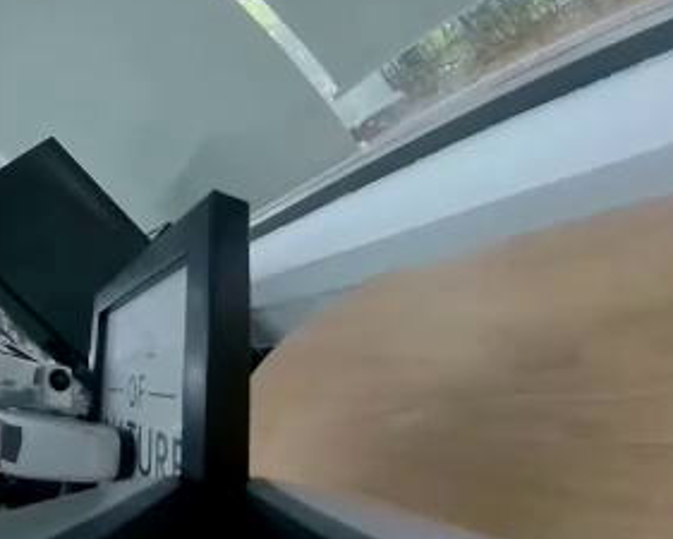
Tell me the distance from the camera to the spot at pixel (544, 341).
Roughly 26.9 centimetres.
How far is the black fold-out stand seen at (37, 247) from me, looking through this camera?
Looks like 61.8 centimetres.
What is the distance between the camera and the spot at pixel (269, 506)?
I'd estimate 8.7 centimetres.
